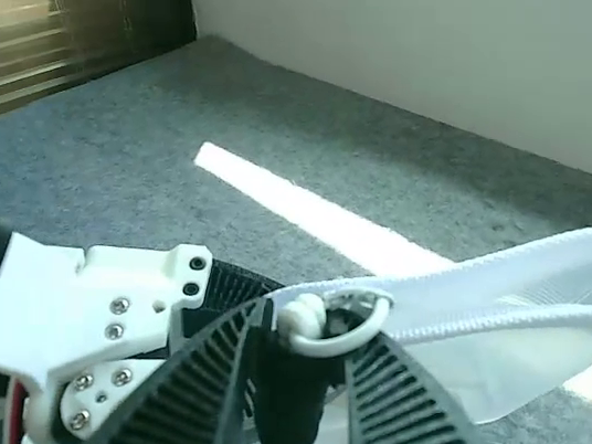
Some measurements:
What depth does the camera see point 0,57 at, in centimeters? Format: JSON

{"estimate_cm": 69.0}

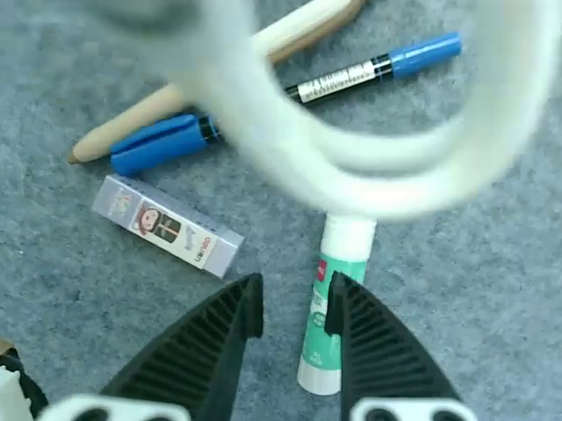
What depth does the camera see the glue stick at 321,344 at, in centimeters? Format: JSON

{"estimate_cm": 16.0}

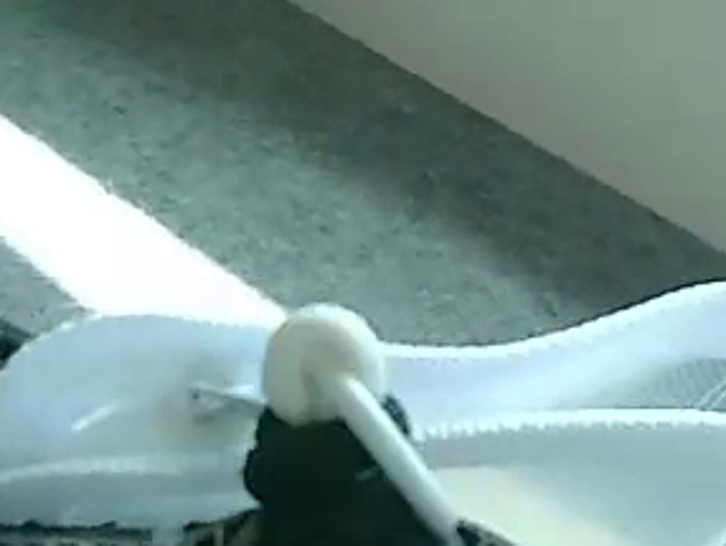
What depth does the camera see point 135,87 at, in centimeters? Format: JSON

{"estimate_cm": 55.3}

